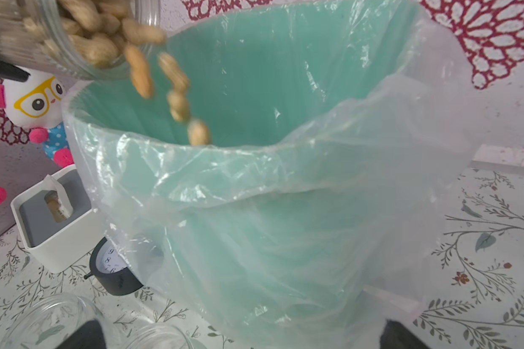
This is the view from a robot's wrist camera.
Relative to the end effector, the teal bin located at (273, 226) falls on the right.
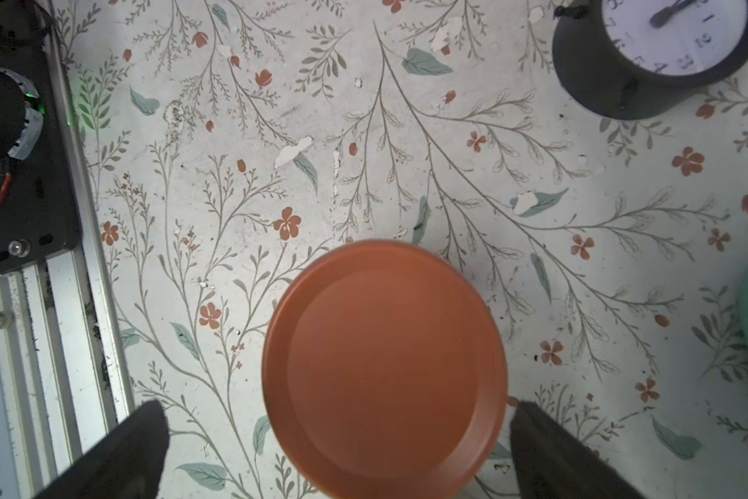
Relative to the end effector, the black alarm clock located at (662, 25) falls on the right.
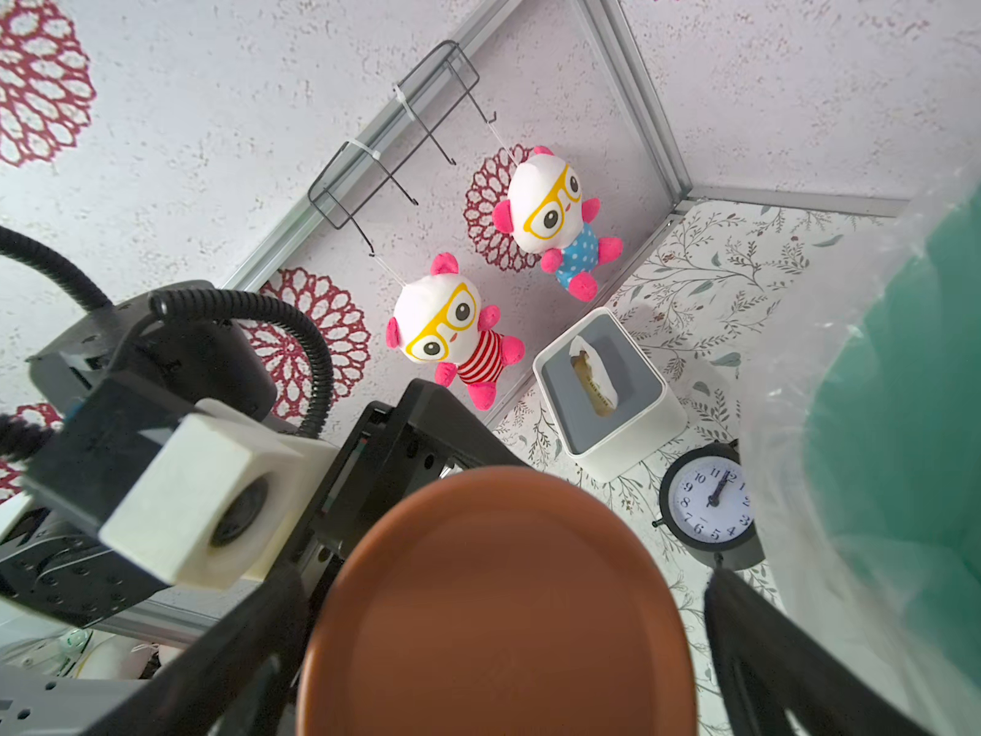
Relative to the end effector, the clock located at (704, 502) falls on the right.
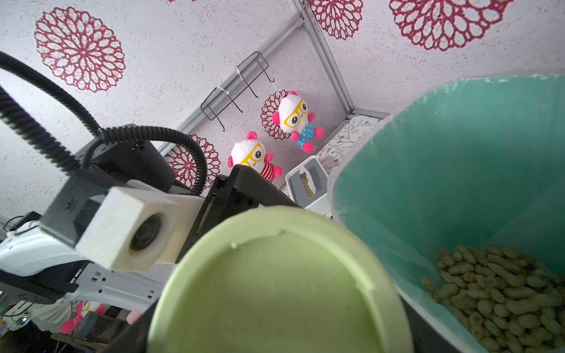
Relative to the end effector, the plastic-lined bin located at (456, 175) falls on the right.
